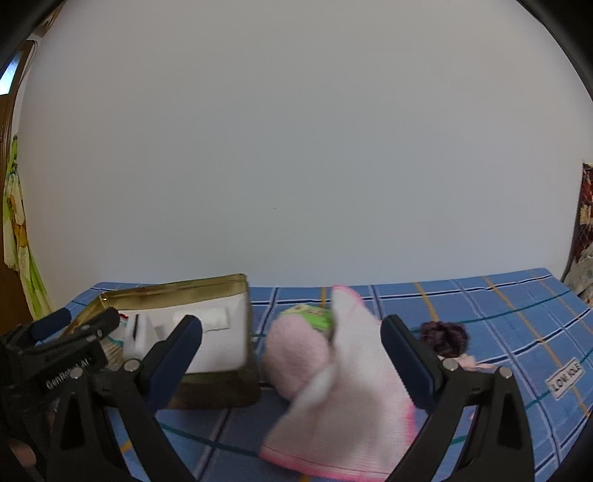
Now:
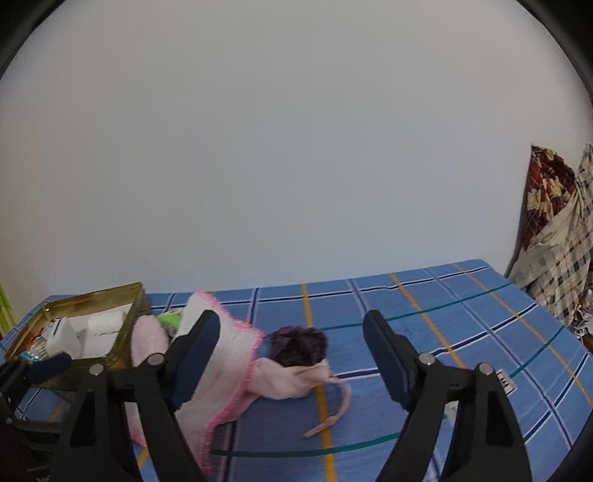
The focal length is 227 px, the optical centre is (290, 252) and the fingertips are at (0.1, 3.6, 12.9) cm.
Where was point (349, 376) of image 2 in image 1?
[490, 362]
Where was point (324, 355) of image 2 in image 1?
[466, 347]
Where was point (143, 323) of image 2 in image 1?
[290, 323]
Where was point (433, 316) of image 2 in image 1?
[525, 314]
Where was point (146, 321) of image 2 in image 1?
[293, 321]
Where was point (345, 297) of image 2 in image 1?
[456, 295]
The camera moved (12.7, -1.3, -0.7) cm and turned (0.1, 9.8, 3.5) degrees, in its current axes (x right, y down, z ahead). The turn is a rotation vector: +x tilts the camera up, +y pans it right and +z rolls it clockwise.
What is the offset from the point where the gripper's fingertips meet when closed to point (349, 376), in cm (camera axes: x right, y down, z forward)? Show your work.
Match in image 1: (490, 362)
Lens distortion: too large to triangulate
Estimated depth ≈ 19.0 cm
Right of the camera ≈ 5.7 cm
Down from the camera ≈ 11.9 cm
Offset = (right, down, depth) - fingertips = (5.7, 11.9, 19.0) - (0.1, 3.6, 12.9) = (5.6, 8.3, 6.1) cm
Between the fingers? no
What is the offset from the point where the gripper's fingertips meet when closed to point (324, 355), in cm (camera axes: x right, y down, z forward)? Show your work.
Match in image 1: (466, 347)
Lens distortion: too large to triangulate
Estimated depth ≈ 20.5 cm
Right of the camera ≈ 3.3 cm
Down from the camera ≈ 10.1 cm
Offset = (right, down, depth) - fingertips = (3.3, 10.1, 20.5) - (0.1, 3.6, 12.9) = (3.2, 6.5, 7.6) cm
Between the fingers? no
